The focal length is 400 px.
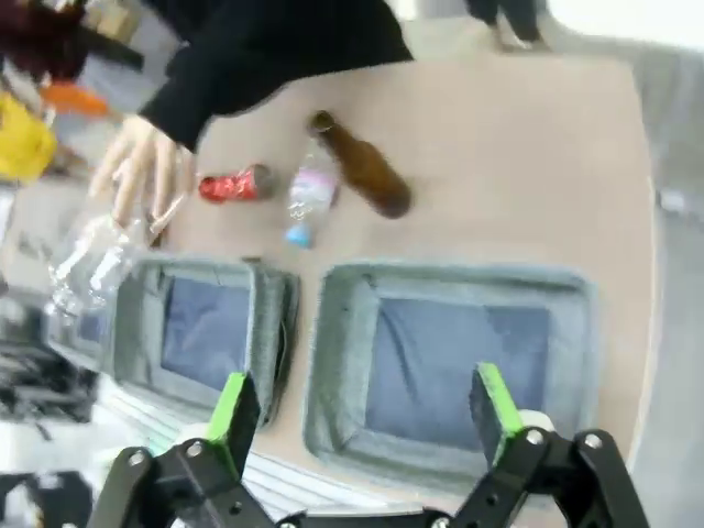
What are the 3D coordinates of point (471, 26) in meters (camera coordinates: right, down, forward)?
(0.495, -1.024, 1.407)

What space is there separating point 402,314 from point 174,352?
15.54 inches

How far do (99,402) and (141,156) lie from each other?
2.895 ft

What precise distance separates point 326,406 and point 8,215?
225.7 cm

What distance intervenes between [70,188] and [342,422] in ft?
8.166

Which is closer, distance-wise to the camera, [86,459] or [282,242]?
[282,242]

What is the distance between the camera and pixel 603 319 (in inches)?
14.70

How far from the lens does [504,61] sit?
18.80 inches

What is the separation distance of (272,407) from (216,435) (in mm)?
417

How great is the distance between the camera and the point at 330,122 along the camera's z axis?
344mm

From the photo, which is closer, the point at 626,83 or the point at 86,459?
the point at 626,83

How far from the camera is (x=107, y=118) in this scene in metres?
1.988

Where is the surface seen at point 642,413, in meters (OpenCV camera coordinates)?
(0.313, 0.153, 0.332)

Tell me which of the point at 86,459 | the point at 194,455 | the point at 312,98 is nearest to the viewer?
the point at 194,455

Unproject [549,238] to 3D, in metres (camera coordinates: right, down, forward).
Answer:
(0.223, -0.038, 0.416)

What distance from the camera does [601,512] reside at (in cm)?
7.2

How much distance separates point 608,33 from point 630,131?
0.179m

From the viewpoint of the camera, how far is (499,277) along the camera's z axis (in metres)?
0.370

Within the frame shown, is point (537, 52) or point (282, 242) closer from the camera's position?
point (282, 242)

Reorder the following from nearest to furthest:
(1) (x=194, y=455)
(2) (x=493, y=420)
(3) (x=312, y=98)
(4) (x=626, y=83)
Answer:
(1) (x=194, y=455) → (2) (x=493, y=420) → (4) (x=626, y=83) → (3) (x=312, y=98)

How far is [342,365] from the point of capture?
0.472m

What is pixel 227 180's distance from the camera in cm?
59.2

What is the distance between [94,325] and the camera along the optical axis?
0.754m
